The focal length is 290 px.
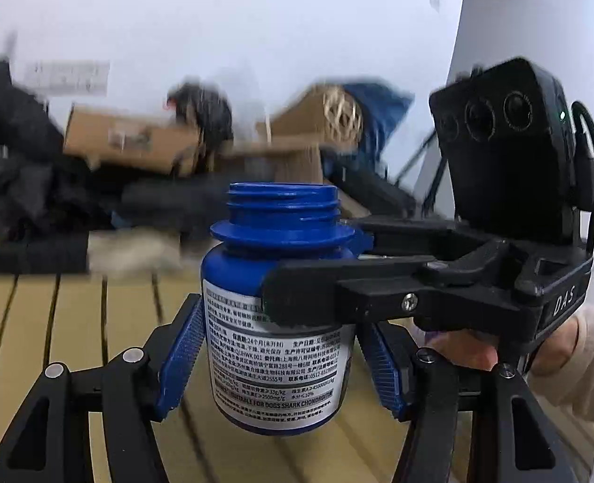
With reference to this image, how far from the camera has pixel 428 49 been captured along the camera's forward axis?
3.246ft

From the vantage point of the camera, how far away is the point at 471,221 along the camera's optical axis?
5.73 inches

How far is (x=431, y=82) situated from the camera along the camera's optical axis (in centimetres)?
108.6

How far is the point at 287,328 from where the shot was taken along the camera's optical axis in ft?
0.29

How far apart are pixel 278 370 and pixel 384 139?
861mm

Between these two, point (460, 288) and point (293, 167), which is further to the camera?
point (293, 167)

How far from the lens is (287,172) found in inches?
20.84

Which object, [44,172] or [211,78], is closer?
[44,172]

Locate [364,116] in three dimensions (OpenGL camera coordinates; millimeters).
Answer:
(205, 369, -791)

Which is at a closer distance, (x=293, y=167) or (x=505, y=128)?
(x=505, y=128)

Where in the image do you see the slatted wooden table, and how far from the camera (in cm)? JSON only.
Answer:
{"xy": [60, 324], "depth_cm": 19.9}

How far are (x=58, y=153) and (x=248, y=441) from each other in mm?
543

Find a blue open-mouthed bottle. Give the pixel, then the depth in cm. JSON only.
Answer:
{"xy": [275, 375], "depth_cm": 9.2}

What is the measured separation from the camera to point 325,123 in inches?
30.26

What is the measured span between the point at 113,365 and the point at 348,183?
643 millimetres

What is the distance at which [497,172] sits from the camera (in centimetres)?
11.6

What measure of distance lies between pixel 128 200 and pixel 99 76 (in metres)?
0.52

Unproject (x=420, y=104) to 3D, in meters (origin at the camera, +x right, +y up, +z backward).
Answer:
(0.560, 0.599, -1.104)

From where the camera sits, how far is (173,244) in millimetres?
330
